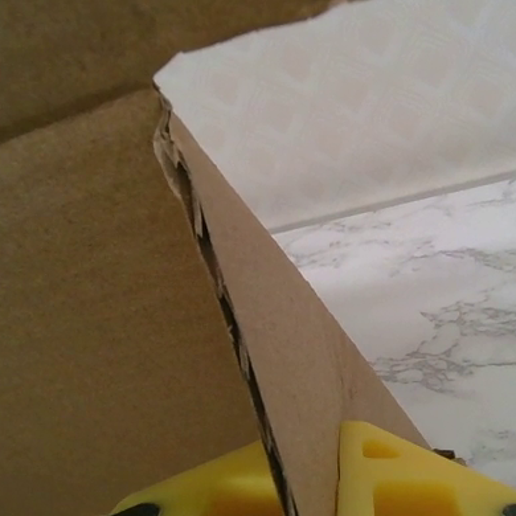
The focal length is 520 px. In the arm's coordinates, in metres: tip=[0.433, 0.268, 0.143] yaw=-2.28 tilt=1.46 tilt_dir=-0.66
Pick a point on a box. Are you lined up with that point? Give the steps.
Box: at (39, 328)
Spot straight below the gripper: below the image
Gap right in the image ≈ -0.069 m
Gap up in the image ≈ 0.039 m
Image right, in the arm's axes = (cos(yaw), sin(yaw)) = (cos(-2.28), sin(-2.28)) = (-0.651, -0.759)
Image up, in the arm's axes = (-sin(yaw), cos(yaw)) = (0.759, -0.651)
Move = gap right × image right + gap up × image up = -0.069 × (-0.651, -0.759) + 0.039 × (0.759, -0.651) = (0.075, 0.027) m
New position = tip + move = (0.433, 0.268) + (0.075, 0.027) = (0.508, 0.295) m
Distance to move = √(0.075² + 0.027²) = 0.080 m
Lined up (within 0.02 m)? 0.080 ≥ 0.02, so no
